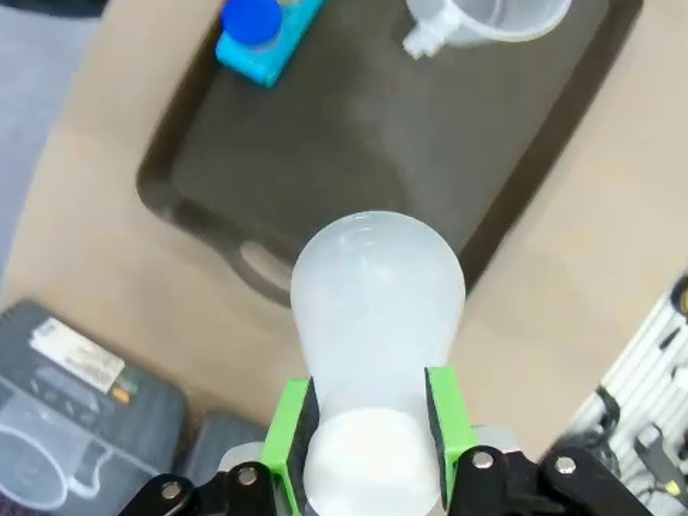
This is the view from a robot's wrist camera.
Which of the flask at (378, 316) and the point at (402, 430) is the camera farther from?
the flask at (378, 316)
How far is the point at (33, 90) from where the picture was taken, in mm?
about 1195 millimetres
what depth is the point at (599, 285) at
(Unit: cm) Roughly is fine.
about 47 centimetres
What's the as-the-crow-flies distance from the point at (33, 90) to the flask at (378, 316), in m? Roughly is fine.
about 1.43 metres
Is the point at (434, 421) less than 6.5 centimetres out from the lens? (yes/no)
no
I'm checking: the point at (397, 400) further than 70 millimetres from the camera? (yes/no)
yes
